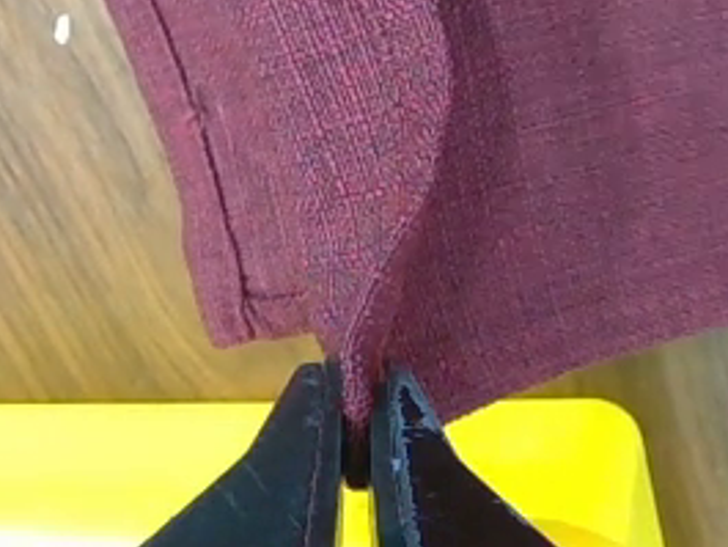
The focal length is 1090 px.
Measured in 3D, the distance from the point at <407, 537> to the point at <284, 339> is 14.5 cm.
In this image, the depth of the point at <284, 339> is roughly 22.9 cm.
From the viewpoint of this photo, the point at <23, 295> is 25.2 cm away.
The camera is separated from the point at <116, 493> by 20.7 cm.
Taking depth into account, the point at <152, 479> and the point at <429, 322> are 6.9 cm apart.
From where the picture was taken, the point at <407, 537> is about 8.6 cm away.
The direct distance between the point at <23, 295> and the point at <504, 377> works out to 12.4 cm.
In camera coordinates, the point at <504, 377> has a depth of 18.4 cm.
